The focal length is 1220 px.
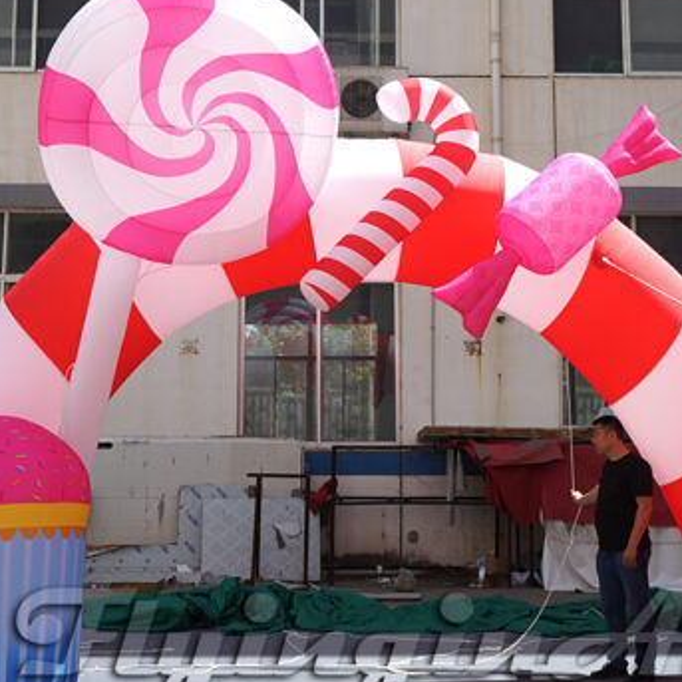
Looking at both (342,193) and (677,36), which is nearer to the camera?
(342,193)

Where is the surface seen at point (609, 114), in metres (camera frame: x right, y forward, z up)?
(3.58, 15.98, 3.02)

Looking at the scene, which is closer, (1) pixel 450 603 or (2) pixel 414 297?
(1) pixel 450 603

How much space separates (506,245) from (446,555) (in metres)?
9.42

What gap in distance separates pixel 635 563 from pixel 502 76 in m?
9.51

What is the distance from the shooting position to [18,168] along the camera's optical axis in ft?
52.6

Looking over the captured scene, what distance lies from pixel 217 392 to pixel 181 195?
955 centimetres

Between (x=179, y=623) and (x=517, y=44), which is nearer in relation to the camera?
(x=179, y=623)

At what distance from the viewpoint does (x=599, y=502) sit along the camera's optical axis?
8.05 m

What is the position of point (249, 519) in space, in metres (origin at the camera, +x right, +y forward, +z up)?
(-1.06, 14.29, -2.08)

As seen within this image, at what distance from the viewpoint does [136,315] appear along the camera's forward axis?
7.40 metres

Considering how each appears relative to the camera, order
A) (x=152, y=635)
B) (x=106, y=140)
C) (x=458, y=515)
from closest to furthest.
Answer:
1. (x=106, y=140)
2. (x=152, y=635)
3. (x=458, y=515)

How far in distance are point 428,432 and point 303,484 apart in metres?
1.79

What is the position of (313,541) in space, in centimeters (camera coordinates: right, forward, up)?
(-32, 1448, -237)

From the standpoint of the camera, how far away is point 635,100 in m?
16.0

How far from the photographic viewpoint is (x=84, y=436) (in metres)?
6.91

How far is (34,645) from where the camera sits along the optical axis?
6383mm

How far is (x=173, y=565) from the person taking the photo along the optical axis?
1436 centimetres

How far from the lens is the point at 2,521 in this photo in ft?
20.7

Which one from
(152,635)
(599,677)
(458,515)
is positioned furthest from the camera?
(458,515)

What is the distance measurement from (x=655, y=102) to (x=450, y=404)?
490cm

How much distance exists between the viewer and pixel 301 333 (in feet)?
52.5

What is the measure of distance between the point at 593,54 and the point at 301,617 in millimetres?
9429
